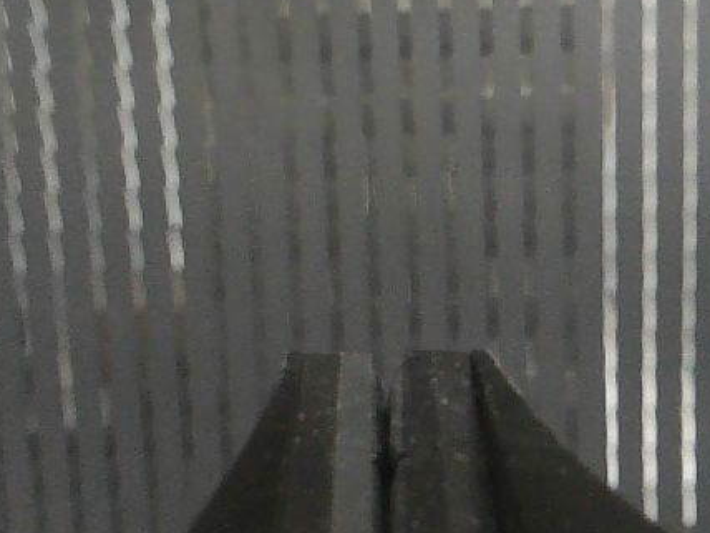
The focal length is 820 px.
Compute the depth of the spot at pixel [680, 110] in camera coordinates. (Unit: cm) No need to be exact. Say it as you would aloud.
thirty-two centimetres
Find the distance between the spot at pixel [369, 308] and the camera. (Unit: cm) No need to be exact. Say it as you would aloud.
thirty-four centimetres
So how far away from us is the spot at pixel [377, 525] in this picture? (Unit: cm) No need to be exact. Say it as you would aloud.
eight centimetres
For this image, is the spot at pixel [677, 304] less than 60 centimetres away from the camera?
yes
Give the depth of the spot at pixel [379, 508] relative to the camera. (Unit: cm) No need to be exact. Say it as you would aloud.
eight centimetres
